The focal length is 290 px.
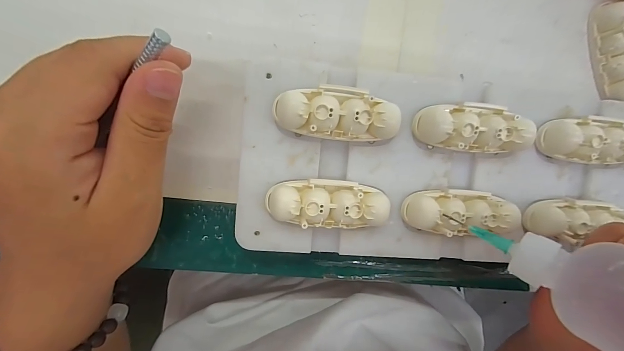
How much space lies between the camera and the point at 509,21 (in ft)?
0.587

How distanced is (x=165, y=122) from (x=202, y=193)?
6.1 centimetres

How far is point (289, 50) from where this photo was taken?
0.165 metres

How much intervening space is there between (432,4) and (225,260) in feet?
0.636

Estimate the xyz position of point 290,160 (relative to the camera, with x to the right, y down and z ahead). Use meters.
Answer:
(-0.011, -0.008, 0.152)

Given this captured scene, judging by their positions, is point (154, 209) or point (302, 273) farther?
point (302, 273)

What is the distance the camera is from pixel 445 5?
172 mm

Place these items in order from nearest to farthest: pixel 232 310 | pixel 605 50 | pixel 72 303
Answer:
1. pixel 72 303
2. pixel 605 50
3. pixel 232 310

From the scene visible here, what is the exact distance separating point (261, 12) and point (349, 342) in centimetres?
21.9

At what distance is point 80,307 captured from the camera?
131mm

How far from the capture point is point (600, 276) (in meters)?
0.101

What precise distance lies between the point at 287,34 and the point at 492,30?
0.407 feet

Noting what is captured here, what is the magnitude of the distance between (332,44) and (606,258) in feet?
0.504

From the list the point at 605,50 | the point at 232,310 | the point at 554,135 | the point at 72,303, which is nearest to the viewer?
the point at 72,303

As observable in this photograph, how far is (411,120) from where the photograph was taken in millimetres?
156

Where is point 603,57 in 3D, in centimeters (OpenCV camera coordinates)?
(18.3, -7.4, 18.3)

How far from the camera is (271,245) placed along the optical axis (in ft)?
0.510

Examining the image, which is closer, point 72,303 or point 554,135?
point 72,303

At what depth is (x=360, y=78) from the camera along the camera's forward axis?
0.499 ft

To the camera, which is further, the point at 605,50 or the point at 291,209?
the point at 605,50

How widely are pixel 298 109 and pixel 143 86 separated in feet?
0.204

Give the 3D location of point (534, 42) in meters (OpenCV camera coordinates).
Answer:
(0.140, -0.084, 0.184)

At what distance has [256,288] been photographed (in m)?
0.265
